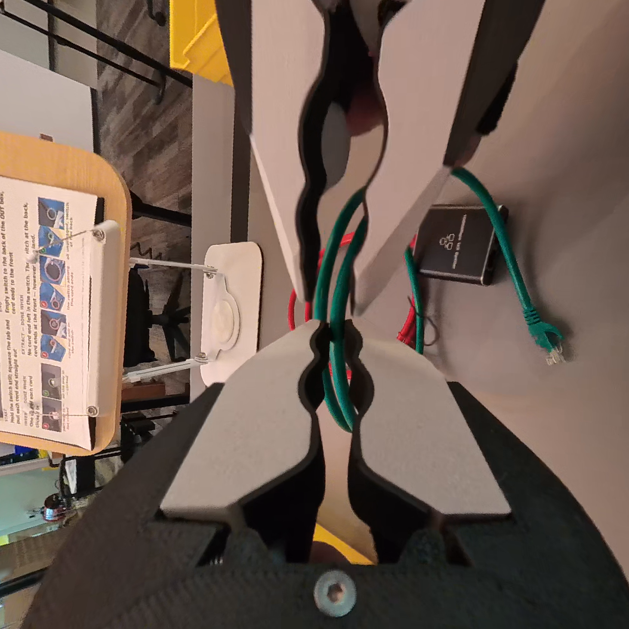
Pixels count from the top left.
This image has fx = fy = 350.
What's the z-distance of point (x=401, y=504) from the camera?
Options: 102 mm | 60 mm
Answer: 60 mm
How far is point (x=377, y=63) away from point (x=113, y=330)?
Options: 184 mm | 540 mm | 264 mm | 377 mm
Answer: 377 mm
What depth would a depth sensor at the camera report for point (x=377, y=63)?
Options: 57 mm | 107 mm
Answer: 107 mm
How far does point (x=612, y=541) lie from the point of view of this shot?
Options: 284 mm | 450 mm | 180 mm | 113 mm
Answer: 180 mm
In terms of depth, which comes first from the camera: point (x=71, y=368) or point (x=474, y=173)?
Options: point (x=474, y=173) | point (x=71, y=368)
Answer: point (x=474, y=173)
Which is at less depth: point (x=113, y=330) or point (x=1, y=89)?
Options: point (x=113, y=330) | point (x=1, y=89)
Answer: point (x=113, y=330)
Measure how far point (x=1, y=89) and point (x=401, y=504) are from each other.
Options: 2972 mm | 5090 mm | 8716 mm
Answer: 5090 mm
